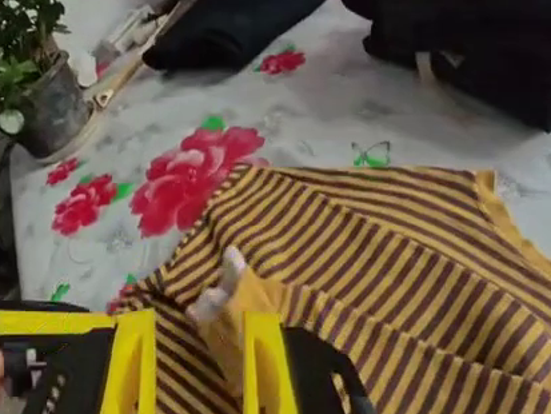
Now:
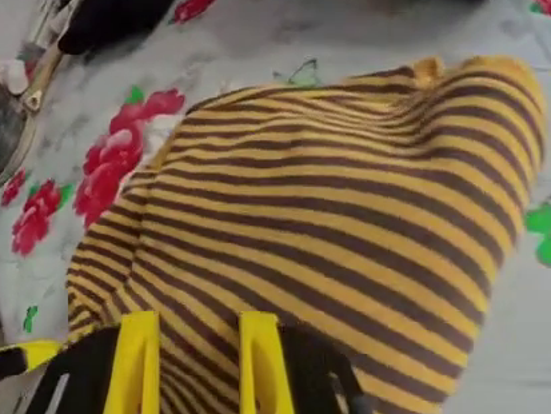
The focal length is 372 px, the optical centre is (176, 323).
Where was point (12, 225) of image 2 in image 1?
[56, 204]
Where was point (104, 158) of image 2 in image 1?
[171, 170]
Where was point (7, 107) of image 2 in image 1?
[79, 95]
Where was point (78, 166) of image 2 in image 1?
[140, 169]
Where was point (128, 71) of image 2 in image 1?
[209, 100]
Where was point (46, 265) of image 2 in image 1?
[87, 250]
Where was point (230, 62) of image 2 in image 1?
[311, 122]
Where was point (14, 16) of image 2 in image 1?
[101, 14]
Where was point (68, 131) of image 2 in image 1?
[136, 136]
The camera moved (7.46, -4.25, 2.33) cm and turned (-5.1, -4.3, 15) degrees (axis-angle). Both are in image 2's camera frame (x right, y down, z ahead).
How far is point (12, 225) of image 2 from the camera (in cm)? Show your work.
In image 1: (56, 204)
Lens distortion: too large to triangulate
Depth by eye ≈ 71.3 cm
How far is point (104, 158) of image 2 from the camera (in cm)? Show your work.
In image 1: (171, 170)
Lens distortion: too large to triangulate
Depth by eye ≈ 54.7 cm
